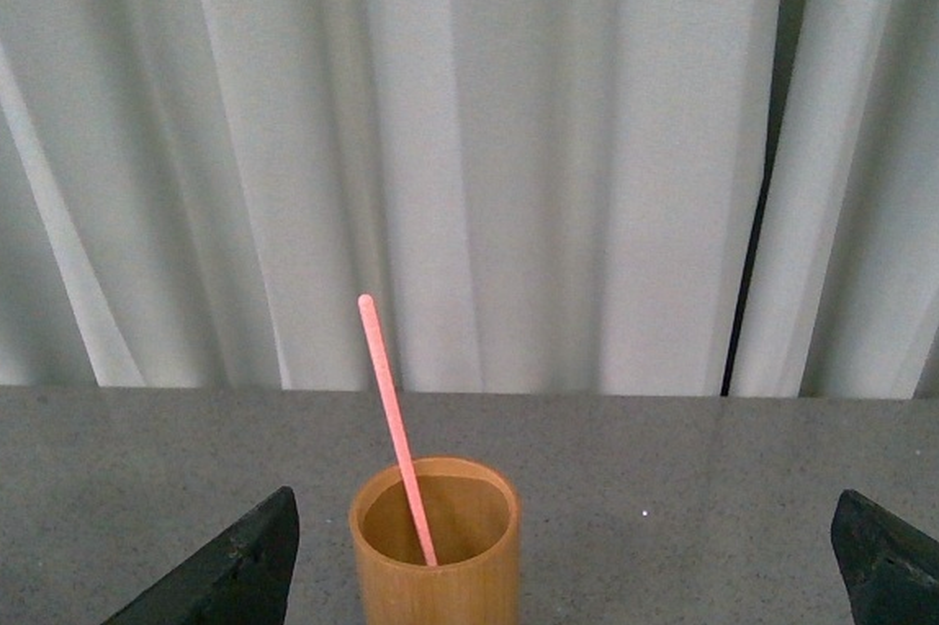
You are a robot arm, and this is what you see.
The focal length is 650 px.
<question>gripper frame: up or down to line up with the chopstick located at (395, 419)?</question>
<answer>Down.</answer>
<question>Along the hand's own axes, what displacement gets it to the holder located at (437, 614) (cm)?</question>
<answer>Left 4 cm, then down 17 cm, then forward 12 cm.</answer>
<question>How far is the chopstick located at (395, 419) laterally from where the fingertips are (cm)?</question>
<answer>Left 6 cm.</answer>
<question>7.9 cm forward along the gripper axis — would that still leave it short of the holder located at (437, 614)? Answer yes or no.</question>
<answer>Yes.</answer>
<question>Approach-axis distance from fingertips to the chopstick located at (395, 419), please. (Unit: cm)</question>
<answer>Approximately 19 cm.</answer>
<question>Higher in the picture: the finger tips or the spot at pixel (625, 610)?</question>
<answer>The finger tips.</answer>
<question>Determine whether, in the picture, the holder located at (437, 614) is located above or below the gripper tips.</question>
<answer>Below.</answer>
